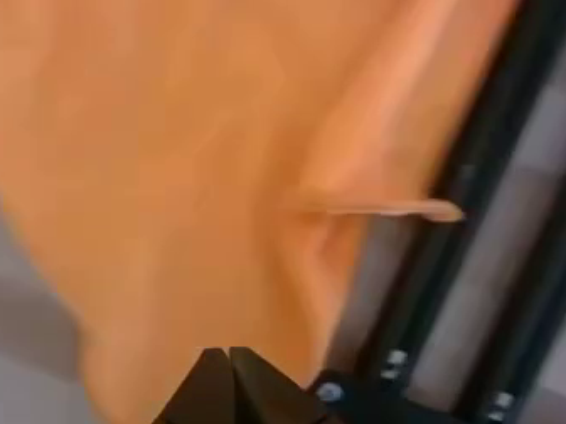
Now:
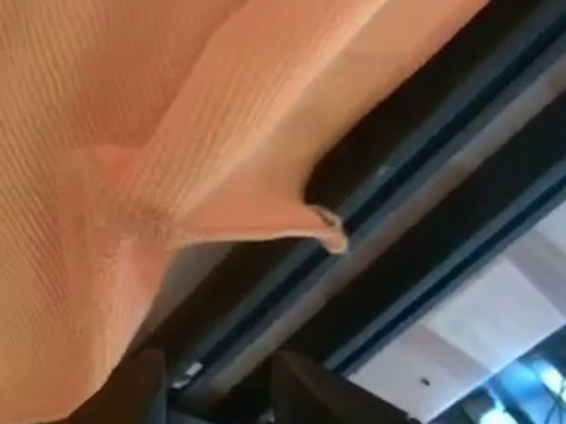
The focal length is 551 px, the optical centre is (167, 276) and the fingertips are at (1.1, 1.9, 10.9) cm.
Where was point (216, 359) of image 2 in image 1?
[410, 346]
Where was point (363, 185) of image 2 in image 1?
[458, 180]
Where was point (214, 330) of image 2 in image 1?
[399, 319]
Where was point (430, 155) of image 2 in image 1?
[497, 152]
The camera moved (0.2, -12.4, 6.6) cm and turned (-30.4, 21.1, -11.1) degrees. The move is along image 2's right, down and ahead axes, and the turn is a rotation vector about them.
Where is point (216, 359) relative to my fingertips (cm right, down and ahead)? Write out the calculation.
Match in image 1: (410, 346)
Lens distortion: small
Without the rotation = (410, 346) rotated by (30.4, -21.1, 11.1) degrees = (209, 72)
Parallax in y = 72 − 359 = -287 px
Pixels from centre = 72 − 276 = -204 px
Depth = (focal length × move down − pixels from centre × move ahead) / parallax = (551 × (-12.4) − (-204) × 6.6) / (-287) = (-6832.4 − (-1346.4)) / (-287) = -5486 / (-287) = 19.1 cm
Right of the camera = (x − centre x) × depth / focal length = (216 − 167) × 19.1 / 551 = 1.7 cm
Down from the camera = (y − centre y) × depth / focal length = (359 − 276) × 19.1 / 551 = 2.9 cm
From the fingertips = (right, down, depth) − fingertips = (1.7, 2.9, 19.1) − (1.1, 1.9, 10.9) = (0.6, 1.0, 8.2) cm
Between the fingers? no
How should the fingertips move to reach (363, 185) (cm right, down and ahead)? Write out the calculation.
Match in image 1: (458, 180)
Lens distortion: small
Without the rotation = (458, 180) rotated by (30.4, -21.1, 11.1) degrees = (310, -98)
Parallax in y = -98 − 185 = -283 px
Pixels from centre = -98 − 276 = -374 px
Depth = (focal length × move down − pixels from centre × move ahead) / parallax = (551 × (-12.4) − (-374) × 6.6) / (-283) = (-6832.4 − (-2468.4)) / (-283) = -4364 / (-283) = 15.4 cm
Right of the camera = (x − centre x) × depth / focal length = (363 − 167) × 15.4 / 551 = 5.5 cm
Down from the camera = (y − centre y) × depth / focal length = (185 − 276) × 15.4 / 551 = -2.5 cm
From the fingertips = (right, down, depth) − fingertips = (5.5, -2.5, 15.4) − (1.1, 1.9, 10.9) = (4.4, -4.4, 4.5) cm
Between the fingers? no
